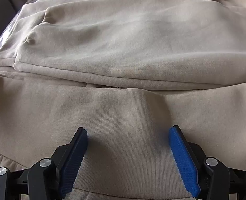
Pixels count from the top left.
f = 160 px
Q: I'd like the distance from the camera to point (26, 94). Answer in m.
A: ~0.15m.
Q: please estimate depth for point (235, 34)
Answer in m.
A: ~0.15m.
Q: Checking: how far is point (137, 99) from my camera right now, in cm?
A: ~12cm.
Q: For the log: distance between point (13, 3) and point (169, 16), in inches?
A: ~58in.
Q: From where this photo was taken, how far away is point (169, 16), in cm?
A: ~18cm.
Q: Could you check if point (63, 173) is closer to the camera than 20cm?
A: Yep.
